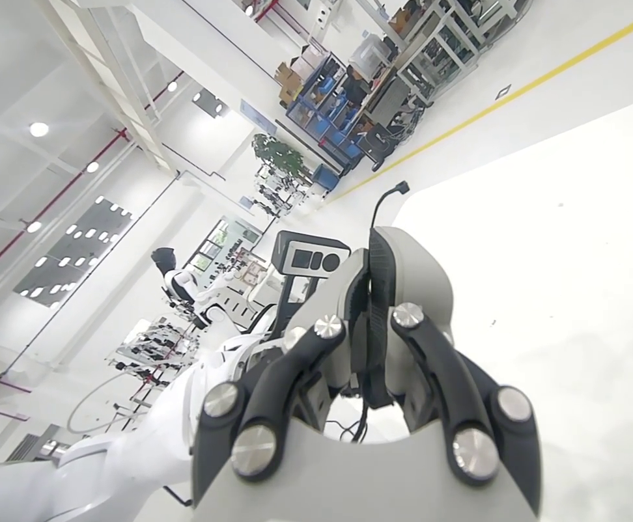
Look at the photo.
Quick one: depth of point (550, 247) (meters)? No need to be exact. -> Approx. 0.35 meters.
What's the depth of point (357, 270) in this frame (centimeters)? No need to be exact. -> Approx. 11 centimeters.
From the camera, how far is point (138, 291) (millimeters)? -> Approx. 6997 millimeters.
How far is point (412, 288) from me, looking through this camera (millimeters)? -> Approx. 94 millimeters.
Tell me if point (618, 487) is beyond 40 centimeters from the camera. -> No.
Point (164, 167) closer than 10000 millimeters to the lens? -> Yes.
